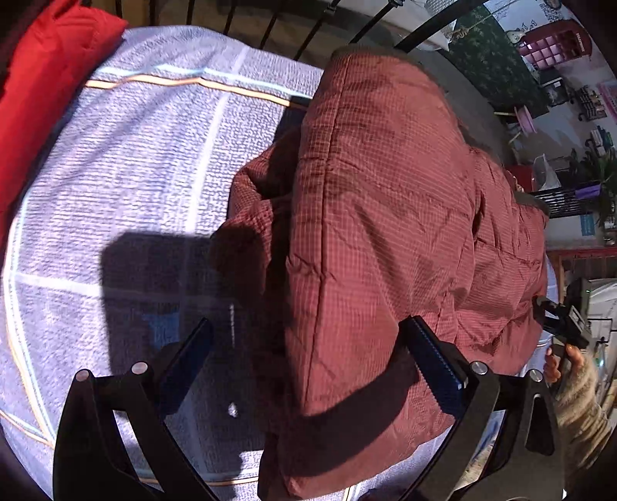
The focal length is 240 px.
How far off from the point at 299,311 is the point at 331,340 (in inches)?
0.62

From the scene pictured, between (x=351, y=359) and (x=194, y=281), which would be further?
(x=194, y=281)

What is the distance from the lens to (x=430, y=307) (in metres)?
0.114

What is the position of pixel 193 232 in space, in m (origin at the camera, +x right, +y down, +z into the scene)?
(-0.065, -0.011, 0.125)

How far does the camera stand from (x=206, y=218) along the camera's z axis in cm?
12.8

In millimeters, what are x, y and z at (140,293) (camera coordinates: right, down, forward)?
(-95, 24, 109)

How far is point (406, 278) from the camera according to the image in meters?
0.093

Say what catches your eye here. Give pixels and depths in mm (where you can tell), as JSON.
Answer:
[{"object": "lavender blanket", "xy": [135, 173], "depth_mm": 108}, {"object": "red pillow", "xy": [50, 77]}, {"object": "dark red checked jacket", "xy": [385, 231], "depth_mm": 86}]

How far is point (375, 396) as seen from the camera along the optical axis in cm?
9.1

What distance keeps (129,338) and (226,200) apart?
10.4 cm

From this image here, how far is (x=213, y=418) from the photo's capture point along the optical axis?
119 millimetres

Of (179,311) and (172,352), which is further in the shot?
(179,311)

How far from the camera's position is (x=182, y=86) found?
0.386 ft

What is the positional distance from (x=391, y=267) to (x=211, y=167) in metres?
0.115

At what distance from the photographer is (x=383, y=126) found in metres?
0.090

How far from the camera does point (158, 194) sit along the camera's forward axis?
0.115m

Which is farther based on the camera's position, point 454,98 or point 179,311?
point 454,98
